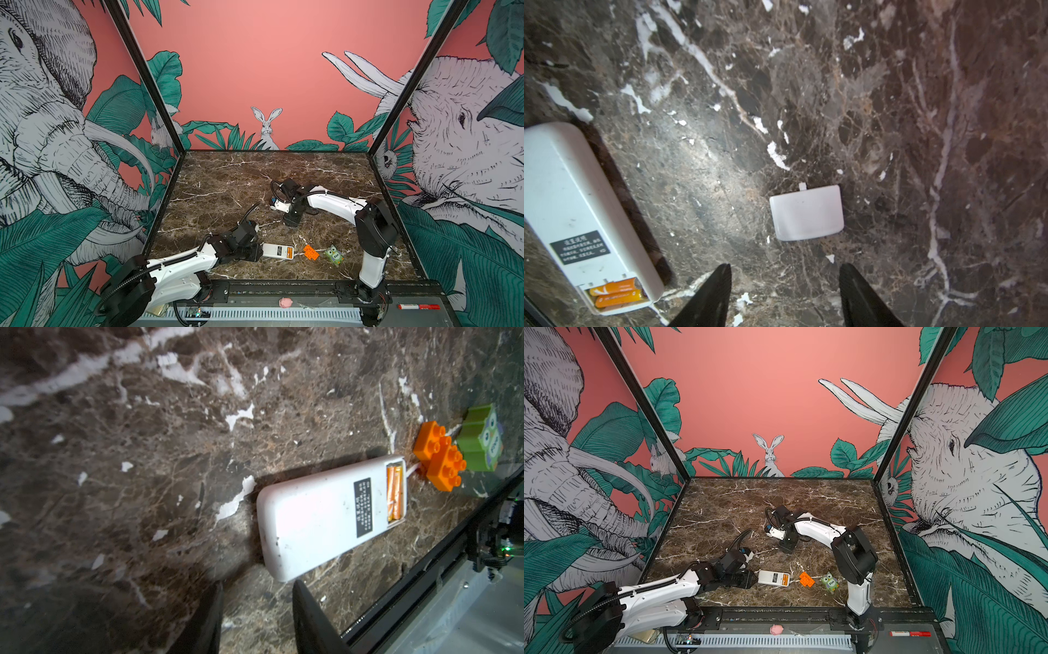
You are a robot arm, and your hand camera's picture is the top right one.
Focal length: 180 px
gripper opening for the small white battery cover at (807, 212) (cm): 4.9
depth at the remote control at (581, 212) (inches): 4.6
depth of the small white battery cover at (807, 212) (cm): 12.7
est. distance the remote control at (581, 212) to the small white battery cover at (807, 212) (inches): 5.7
